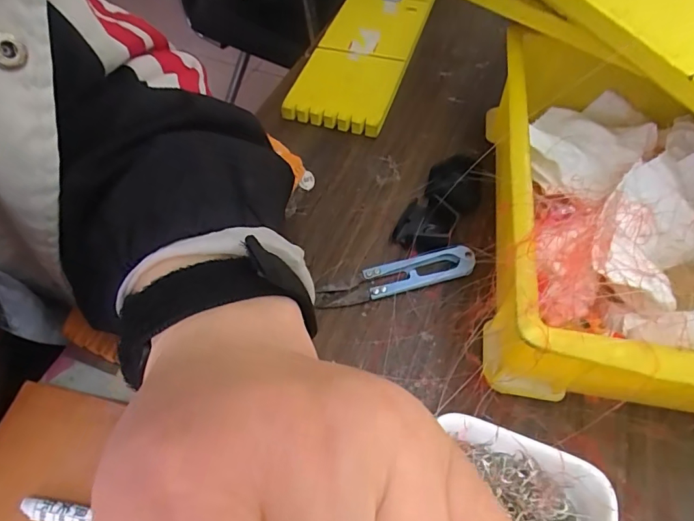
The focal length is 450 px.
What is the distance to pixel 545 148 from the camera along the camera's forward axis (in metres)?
0.288

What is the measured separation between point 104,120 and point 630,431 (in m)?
0.302

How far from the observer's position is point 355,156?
0.348 meters

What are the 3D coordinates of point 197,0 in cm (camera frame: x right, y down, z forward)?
(-30.3, -52.9, 92.0)

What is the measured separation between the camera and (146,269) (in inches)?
6.54

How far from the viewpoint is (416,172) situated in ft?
1.094

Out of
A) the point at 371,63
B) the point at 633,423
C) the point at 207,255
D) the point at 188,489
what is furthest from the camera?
the point at 371,63

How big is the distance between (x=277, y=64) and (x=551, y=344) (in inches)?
33.05

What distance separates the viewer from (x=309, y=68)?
1.274 ft

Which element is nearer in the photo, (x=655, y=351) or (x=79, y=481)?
(x=655, y=351)

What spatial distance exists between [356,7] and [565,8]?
27.0cm

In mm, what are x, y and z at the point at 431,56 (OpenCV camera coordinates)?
(80, -194, 431)

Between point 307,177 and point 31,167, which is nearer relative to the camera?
point 31,167

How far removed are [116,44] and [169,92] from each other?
0.034m

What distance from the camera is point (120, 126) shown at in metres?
0.212

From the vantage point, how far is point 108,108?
0.214m

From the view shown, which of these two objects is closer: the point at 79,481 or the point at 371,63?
the point at 79,481

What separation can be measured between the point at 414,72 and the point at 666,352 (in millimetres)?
323

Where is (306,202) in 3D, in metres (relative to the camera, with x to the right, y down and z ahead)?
(-0.029, -0.041, 0.322)

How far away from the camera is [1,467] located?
0.219m

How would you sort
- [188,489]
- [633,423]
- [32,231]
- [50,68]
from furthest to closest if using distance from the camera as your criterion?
1. [633,423]
2. [32,231]
3. [50,68]
4. [188,489]

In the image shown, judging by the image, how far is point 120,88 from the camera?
23.0cm

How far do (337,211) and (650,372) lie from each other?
20.3 centimetres
